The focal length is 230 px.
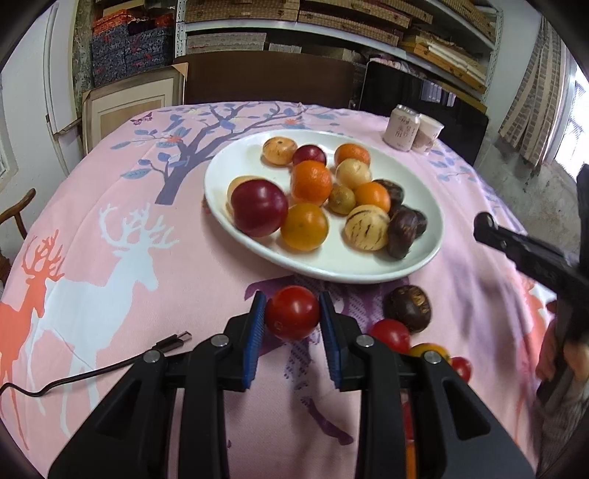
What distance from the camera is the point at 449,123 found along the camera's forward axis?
0.98 meters

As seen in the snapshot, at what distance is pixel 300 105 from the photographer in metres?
0.49

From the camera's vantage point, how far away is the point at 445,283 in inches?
7.55

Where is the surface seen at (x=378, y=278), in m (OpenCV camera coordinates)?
(0.057, 0.023, 0.139)

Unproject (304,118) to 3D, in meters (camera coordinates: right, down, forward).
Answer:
(0.029, -0.265, 0.429)

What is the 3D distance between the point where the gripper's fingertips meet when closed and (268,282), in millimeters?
46

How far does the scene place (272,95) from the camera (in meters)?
0.93

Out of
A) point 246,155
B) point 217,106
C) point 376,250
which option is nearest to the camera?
point 376,250

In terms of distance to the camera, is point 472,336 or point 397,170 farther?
point 397,170

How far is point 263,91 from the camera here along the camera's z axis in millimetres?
907

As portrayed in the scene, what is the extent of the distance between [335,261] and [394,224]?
0.06m

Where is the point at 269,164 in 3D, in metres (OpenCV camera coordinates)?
(-0.027, -0.099, 0.273)

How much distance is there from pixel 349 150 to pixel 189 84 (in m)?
1.01

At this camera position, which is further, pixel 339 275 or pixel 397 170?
pixel 397 170

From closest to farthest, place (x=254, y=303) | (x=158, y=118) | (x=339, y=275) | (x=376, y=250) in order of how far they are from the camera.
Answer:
(x=254, y=303), (x=339, y=275), (x=376, y=250), (x=158, y=118)

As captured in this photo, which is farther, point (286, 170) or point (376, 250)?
point (286, 170)

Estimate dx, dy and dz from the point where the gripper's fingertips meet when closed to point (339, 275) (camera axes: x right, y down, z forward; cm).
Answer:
(3.0, -1.5, 0.8)

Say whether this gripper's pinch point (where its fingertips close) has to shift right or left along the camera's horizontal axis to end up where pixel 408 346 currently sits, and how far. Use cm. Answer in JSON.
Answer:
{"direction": "right", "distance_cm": 8.0}

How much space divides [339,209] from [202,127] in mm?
299

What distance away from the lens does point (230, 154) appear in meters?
0.24

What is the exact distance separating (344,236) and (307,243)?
5.1 cm

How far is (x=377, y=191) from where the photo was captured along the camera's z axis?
20.8 cm

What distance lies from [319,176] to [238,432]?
21.0 centimetres

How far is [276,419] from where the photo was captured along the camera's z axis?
0.11 m

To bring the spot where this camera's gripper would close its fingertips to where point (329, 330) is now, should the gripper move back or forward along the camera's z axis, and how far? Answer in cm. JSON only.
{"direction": "back", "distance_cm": 4.5}

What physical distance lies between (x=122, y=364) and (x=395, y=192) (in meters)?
0.29

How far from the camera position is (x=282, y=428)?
0.10 meters
